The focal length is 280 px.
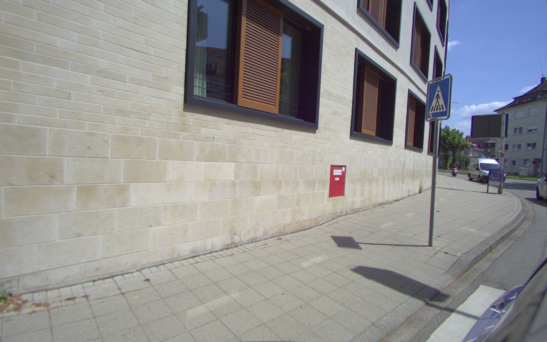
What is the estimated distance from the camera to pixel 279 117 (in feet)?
16.3

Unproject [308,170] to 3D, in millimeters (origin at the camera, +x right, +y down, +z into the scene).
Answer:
(777, 60, 5756)

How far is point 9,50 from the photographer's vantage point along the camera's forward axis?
2490mm

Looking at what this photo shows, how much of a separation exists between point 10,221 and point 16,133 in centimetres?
77

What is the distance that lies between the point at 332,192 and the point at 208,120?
359 centimetres

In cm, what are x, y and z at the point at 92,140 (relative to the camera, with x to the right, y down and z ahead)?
(-187, -27, 298)

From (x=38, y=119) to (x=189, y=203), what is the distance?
1.83 m

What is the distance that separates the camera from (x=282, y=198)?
5218mm

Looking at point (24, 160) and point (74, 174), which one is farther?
point (74, 174)

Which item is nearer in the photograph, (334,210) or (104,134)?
(104,134)

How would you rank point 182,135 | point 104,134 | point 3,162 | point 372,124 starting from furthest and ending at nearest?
point 372,124, point 182,135, point 104,134, point 3,162

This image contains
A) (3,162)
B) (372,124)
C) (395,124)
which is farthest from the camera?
(395,124)

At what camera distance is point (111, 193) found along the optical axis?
315 cm

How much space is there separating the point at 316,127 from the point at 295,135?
2.00 ft

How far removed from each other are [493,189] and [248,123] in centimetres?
1720

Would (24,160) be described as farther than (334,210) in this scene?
No

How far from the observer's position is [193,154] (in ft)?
12.7

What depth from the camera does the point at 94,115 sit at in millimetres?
2991

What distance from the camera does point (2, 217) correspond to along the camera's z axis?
2.51m

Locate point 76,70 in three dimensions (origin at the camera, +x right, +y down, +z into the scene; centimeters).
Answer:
(-195, -94, 285)

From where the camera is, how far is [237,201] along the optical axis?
4463mm

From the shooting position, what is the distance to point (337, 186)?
666 centimetres

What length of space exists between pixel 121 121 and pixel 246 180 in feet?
6.65
